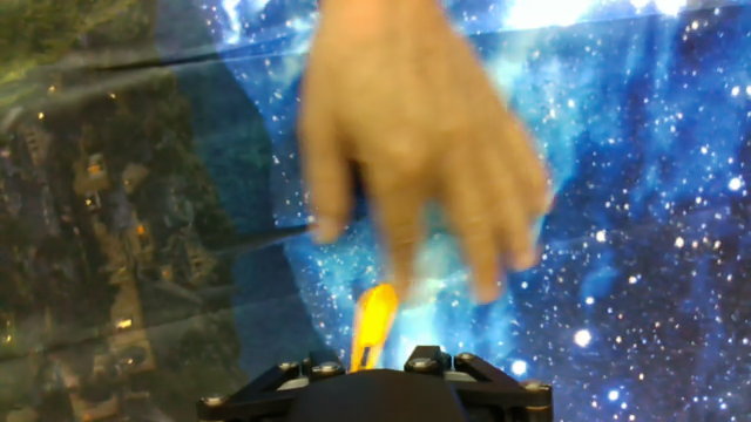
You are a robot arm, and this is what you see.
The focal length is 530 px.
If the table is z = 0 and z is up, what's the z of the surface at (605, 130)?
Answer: 0.0cm
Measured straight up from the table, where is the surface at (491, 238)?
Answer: 4.8cm
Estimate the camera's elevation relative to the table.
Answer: 28.8cm
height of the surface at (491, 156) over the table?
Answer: 5.4cm
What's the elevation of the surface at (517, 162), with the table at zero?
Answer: 4.6cm
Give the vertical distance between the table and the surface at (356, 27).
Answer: 6.5cm
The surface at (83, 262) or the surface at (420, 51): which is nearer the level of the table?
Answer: the surface at (83, 262)
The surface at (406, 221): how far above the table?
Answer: 4.9cm
